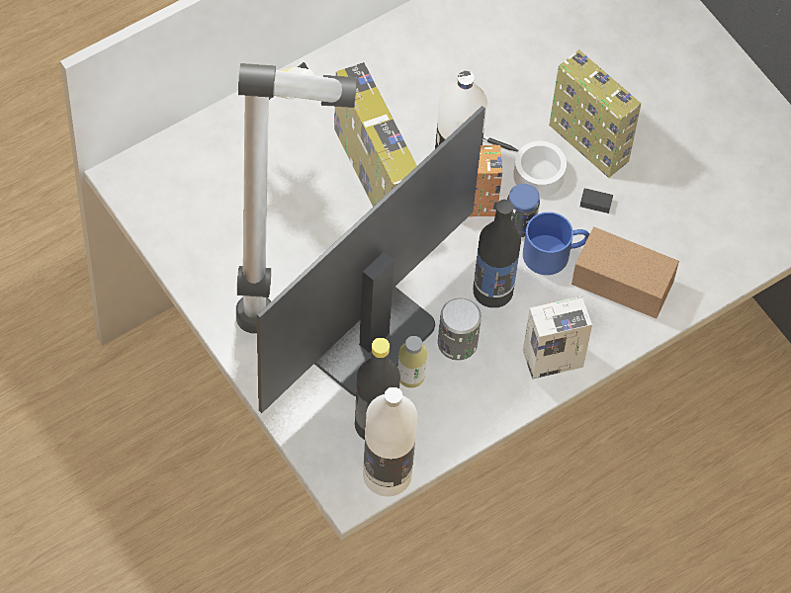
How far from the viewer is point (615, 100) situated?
15.908 feet

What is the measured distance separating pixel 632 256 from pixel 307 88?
2.494 ft

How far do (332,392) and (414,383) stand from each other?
0.15m

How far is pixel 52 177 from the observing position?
18.933 feet

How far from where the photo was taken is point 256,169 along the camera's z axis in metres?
4.48

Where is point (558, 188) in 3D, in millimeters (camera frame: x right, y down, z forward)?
(309, -206, 4979)

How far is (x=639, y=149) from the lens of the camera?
16.539 feet

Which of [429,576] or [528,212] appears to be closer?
[528,212]

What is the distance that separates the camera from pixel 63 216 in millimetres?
5722

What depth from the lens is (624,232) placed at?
4.95m

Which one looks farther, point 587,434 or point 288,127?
point 587,434

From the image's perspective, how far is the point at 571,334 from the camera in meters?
4.67

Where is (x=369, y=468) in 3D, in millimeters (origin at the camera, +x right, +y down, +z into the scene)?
(-46, 303, 4603)

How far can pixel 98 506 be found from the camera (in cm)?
538.8

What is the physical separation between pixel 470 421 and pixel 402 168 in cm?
47.6

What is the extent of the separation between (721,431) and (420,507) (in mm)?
662
